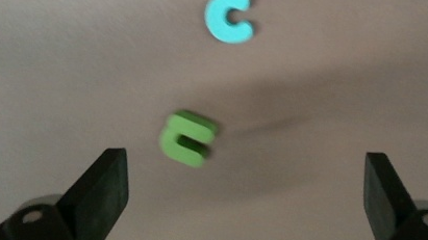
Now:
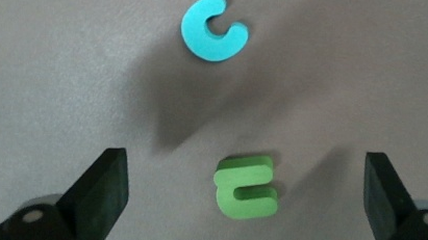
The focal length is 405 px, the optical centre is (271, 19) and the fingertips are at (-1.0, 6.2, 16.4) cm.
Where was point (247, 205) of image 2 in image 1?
[182, 151]
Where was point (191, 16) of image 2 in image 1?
[217, 1]
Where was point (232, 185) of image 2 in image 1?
[179, 131]
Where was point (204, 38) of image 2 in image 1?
[220, 21]
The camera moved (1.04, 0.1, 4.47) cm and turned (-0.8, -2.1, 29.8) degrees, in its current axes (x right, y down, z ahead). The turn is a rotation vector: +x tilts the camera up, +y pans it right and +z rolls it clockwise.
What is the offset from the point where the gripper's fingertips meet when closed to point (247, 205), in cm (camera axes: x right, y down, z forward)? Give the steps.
Match in image 1: (182, 151)
Lens distortion: small
With the camera's turn undone = (182, 151) rotated by (0.8, 2.1, -29.8) degrees = (272, 167)
Shift in y = 167 - 205 = -38 px
Pixels from centre = 167 - 19 = 148 px
Depth = (focal length * move down - pixels from centre * move ahead) / shift = (405 * 0.1 - 148 * 4.47) / (-38) = (40.5 - 661.56) / (-38) = -621.06 / (-38) = 16.3 cm
Right of the camera = (x - centre x) * depth / focal length = (247 - 271) * 16.3 / 405 = -1.0 cm
Down from the camera = (y - centre y) * depth / focal length = (205 - 19) * 16.3 / 405 = 7.5 cm
Offset = (right, down, depth) - fingertips = (-1.0, 7.5, 16.3) - (-1.0, 6.2, 16.4) = (0.0, 1.3, -0.1) cm
Between the fingers? maybe
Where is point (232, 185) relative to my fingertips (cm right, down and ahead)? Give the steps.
Match in image 1: (179, 131)
Lens distortion: small
With the camera's turn undone = (179, 131) rotated by (0.8, 2.1, -29.8) degrees = (260, 151)
Shift in y = 151 - 185 = -34 px
Pixels from centre = 151 - 19 = 132 px
Depth = (focal length * move down - pixels from centre * move ahead) / shift = (405 * 0.1 - 132 * 4.47) / (-34) = (40.5 - 590.04) / (-34) = -549.54 / (-34) = 16.2 cm
Right of the camera = (x - centre x) * depth / focal length = (232 - 271) * 16.2 / 405 = -1.6 cm
Down from the camera = (y - centre y) * depth / focal length = (185 - 19) * 16.2 / 405 = 6.6 cm
Offset = (right, down, depth) - fingertips = (-1.6, 6.6, 16.2) - (-1.0, 6.2, 16.4) = (-0.6, 0.4, -0.2) cm
Between the fingers? yes
